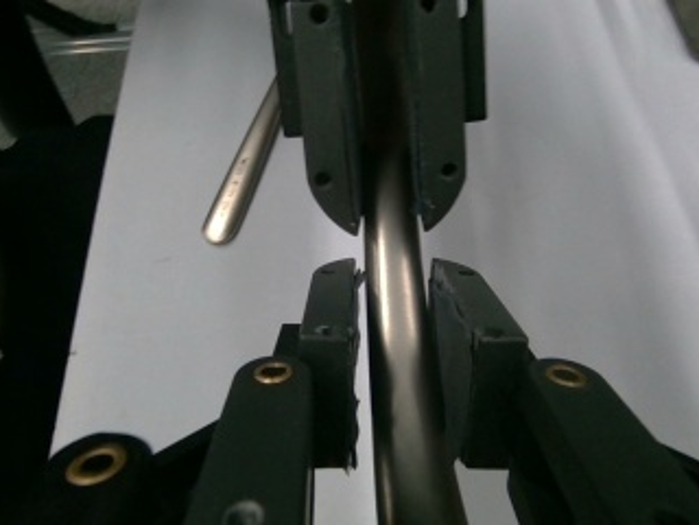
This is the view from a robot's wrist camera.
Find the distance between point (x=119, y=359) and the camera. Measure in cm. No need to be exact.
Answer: Around 17cm.
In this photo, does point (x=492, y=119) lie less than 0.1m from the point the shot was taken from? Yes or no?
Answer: no
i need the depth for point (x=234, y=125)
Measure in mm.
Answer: Approximately 208mm.
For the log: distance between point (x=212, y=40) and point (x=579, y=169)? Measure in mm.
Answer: Around 179mm.
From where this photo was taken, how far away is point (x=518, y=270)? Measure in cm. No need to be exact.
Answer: 17cm, roughly.
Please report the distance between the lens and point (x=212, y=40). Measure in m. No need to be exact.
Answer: That's 0.23m.
